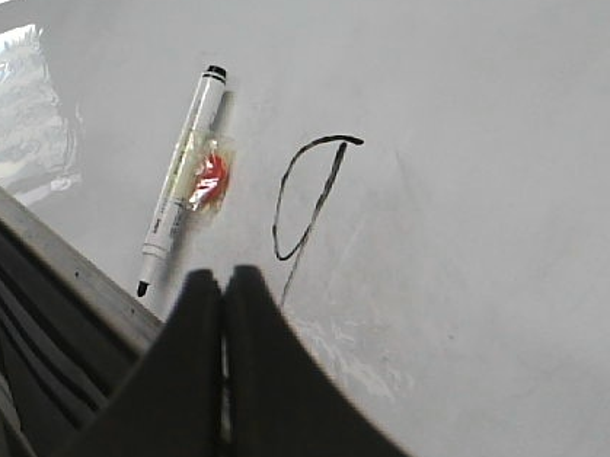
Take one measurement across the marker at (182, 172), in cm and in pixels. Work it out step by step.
Real size ≈ 13.6 cm
Edges: (143, 294), (217, 66)
Size in pixels = √((217 - 143)² + (294 - 66)²) = 240 px
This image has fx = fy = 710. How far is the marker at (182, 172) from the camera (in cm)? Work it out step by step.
Distance = focal length · real size / size in pixels = 710 · 13.6 / 240 = 40.2 cm
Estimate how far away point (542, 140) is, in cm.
28.6
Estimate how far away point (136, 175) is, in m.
0.454
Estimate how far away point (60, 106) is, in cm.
56.0
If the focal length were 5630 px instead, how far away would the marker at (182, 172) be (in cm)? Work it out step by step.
Distance = focal length · real size / size in pixels = 5630 · 13.6 / 240 = 319.0 cm
